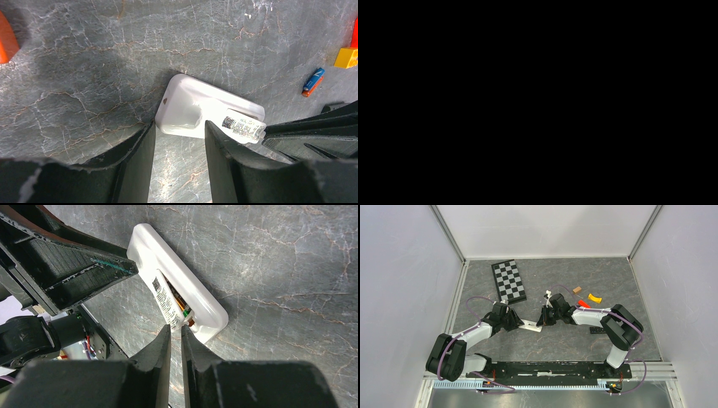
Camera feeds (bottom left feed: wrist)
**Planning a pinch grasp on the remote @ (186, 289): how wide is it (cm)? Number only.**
4.3

